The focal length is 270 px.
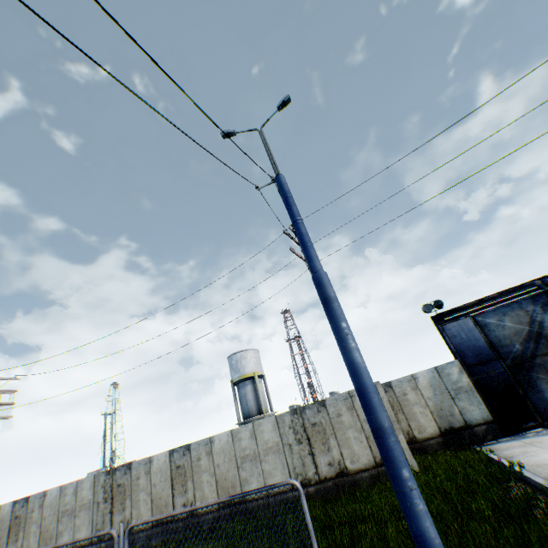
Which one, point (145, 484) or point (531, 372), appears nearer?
point (531, 372)

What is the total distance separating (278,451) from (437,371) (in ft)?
29.7

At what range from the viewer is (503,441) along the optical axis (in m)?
11.9

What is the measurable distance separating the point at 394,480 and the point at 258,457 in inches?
438

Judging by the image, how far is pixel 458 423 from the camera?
1322 centimetres

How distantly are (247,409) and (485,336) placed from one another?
25.1 metres

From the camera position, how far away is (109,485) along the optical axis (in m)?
14.6

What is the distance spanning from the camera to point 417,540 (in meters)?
3.18

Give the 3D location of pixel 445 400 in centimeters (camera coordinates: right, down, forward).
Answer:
(861, 633, 1374)

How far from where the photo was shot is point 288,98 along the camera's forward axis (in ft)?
23.8

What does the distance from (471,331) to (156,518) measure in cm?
1582

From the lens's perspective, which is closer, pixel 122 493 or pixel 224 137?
pixel 224 137

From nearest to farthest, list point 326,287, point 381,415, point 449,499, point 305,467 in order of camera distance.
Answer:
point 381,415, point 326,287, point 449,499, point 305,467

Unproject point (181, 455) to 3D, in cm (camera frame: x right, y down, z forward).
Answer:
(-467, 918, 1389)

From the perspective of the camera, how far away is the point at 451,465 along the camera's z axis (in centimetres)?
970

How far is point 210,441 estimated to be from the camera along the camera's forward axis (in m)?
13.7

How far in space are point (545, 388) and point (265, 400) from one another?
84.5 feet

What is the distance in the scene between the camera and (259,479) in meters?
12.3

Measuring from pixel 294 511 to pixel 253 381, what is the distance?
73.5ft

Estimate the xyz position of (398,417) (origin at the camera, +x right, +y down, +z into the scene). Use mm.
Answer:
(6422, 7394, 14125)

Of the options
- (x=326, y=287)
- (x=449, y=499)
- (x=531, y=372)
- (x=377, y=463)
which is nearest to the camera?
(x=326, y=287)

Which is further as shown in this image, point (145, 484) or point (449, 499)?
point (145, 484)

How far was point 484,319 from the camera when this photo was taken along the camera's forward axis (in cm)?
1460
